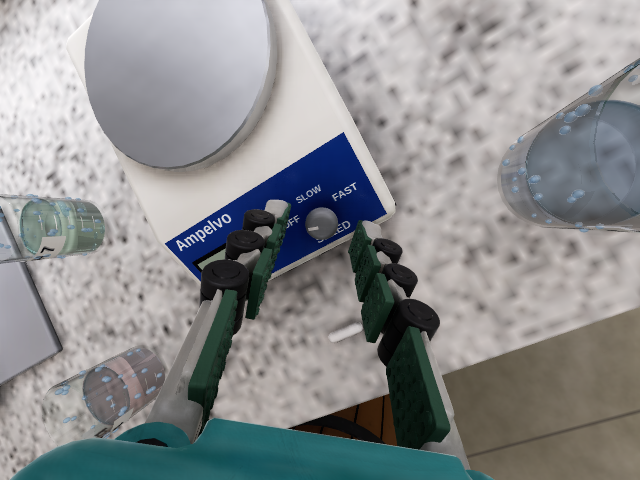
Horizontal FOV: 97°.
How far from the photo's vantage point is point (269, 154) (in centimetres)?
17.3

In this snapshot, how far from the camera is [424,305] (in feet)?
0.333

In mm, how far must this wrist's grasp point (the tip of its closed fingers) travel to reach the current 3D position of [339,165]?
53

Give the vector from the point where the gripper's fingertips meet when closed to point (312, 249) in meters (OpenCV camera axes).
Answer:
(-0.006, 0.005, 0.049)

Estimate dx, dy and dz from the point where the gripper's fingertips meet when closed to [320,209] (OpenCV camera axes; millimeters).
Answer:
(0, -20, 17)

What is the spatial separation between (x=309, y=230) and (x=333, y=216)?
0.054 feet

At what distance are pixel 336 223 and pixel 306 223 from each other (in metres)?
0.018

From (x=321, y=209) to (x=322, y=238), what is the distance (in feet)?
0.059

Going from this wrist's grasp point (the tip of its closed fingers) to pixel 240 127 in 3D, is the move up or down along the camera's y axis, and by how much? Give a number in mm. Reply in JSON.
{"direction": "up", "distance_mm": 68}

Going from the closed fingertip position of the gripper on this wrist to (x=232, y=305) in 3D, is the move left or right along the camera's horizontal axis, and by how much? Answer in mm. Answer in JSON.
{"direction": "left", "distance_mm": 25}

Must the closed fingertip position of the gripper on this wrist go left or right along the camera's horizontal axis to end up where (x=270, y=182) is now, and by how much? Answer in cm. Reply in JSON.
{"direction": "left", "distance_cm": 3.1}

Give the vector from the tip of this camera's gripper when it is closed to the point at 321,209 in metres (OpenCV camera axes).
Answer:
(0.001, -0.020, 0.017)

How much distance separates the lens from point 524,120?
0.624 feet

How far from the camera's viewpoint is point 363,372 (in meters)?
0.229

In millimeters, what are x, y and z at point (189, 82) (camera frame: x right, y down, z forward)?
(-79, -95, 170)

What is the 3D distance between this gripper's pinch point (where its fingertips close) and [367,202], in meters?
0.051

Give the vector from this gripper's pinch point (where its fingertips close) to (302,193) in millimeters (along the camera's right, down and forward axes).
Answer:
(-11, -32, 30)

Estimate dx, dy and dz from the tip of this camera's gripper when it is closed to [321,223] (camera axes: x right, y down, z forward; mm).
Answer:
(1, -12, 17)

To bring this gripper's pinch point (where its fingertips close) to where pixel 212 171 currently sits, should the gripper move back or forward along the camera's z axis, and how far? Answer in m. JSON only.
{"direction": "forward", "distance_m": 0.034}

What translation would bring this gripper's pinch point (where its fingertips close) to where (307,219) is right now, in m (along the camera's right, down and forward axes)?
(-0.008, -0.014, 0.018)
